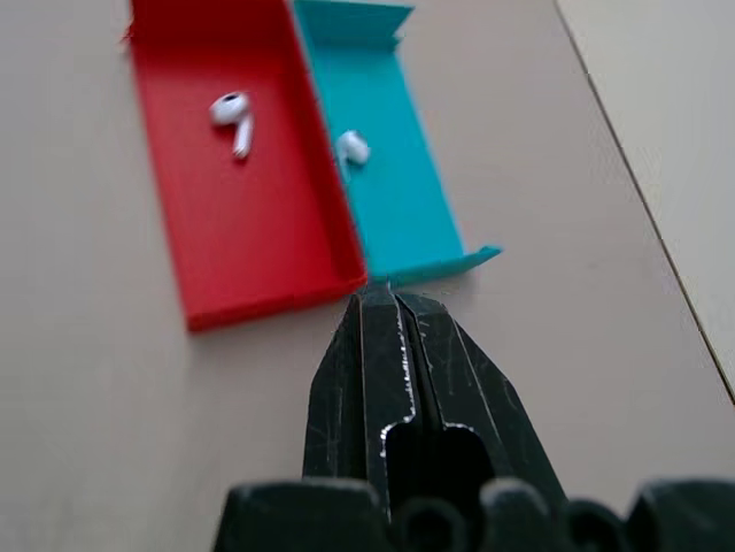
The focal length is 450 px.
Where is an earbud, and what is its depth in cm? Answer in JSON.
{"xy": [231, 109], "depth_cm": 21.6}
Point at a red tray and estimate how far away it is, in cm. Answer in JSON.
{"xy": [264, 240], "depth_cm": 21.4}
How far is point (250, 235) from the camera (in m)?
0.21
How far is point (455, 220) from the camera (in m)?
0.26
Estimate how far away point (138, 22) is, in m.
0.21
